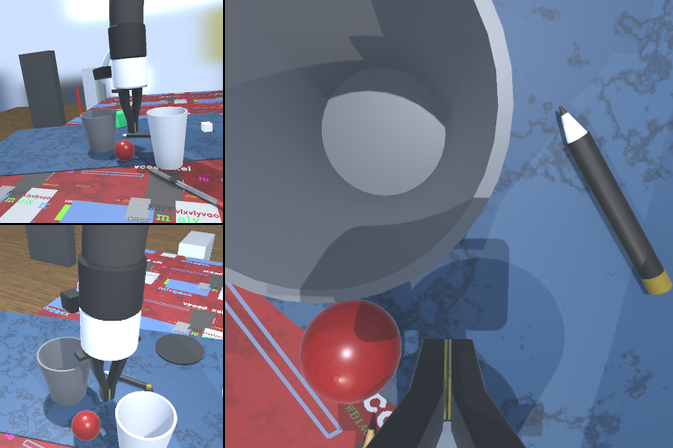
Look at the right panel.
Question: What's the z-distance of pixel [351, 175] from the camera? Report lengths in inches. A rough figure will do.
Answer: 6 in

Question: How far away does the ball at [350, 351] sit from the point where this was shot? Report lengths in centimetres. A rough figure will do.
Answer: 13 cm

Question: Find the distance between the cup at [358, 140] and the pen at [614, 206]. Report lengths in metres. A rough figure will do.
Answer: 0.11 m

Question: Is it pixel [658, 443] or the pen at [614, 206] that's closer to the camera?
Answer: The pen at [614, 206]

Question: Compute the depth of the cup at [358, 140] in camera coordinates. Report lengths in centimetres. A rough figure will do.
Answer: 15 cm

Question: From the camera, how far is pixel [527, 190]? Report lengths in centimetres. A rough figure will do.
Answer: 16 cm

